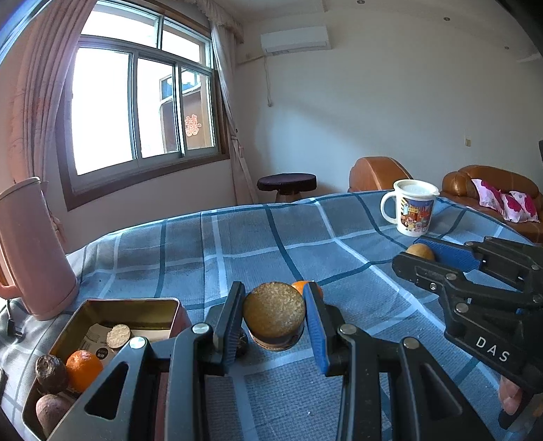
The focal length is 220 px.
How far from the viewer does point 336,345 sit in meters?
0.070

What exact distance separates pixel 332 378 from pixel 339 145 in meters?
2.474

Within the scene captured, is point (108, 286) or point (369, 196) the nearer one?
point (108, 286)

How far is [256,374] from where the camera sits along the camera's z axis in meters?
0.151

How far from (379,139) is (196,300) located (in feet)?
8.227

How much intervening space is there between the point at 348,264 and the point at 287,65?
2.608m

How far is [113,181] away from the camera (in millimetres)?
987

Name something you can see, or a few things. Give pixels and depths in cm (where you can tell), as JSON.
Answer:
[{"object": "open metal tin", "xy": [95, 308], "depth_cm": 18.2}, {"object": "dark fruit", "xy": [243, 341]}, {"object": "blue checked cloth", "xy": [235, 243], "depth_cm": 36.6}, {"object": "round brown fruit", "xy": [274, 315], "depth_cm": 10.1}, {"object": "small orange", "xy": [300, 286]}, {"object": "dark stool", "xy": [286, 183], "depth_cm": 204.6}]

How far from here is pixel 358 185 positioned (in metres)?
1.641

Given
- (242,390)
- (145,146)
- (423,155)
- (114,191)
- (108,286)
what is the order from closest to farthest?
(242,390) → (108,286) → (114,191) → (145,146) → (423,155)

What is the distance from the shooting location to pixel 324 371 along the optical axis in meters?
0.063

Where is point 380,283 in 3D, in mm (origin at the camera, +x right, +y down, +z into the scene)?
(141, 80, 245)

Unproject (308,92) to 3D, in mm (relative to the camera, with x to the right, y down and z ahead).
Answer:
(424, -1479, 2148)

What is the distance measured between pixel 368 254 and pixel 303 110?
2354mm

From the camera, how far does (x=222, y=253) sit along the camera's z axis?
0.345 m

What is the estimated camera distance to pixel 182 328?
0.165m

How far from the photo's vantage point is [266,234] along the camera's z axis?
0.383 metres

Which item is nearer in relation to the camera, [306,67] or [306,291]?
[306,291]
